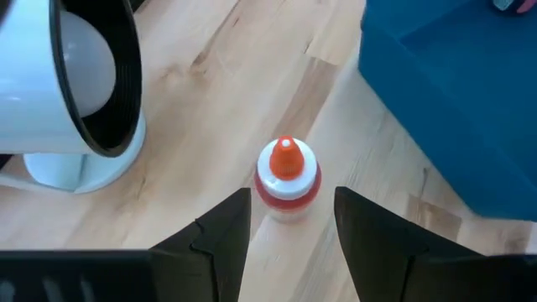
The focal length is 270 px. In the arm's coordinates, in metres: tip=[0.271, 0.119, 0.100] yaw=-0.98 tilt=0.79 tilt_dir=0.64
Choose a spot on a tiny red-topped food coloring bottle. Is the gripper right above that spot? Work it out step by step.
Tiny red-topped food coloring bottle: at (286, 178)
Going straight down, the gripper lands at: (294, 214)
Gap right in the image: about -0.004 m
Gap up in the image: about 0.011 m
Image right, in the arm's axes = (cos(yaw), sin(yaw)) = (cos(-0.98), sin(-0.98)) = (0.557, -0.830)
Image up, in the arm's axes = (-sin(yaw), cos(yaw)) = (0.830, 0.557)
Move = gap right * image right + gap up * image up = -0.004 * (0.557, -0.830) + 0.011 * (0.830, 0.557) = (0.007, 0.009) m
Target = tip + move = (0.271, 0.119) + (0.007, 0.009) = (0.278, 0.128) m
Length of the move = sqrt(0.007^2 + 0.009^2) = 0.011 m
Lined up (within 0.02 m)? 0.011 < 0.02, so yes
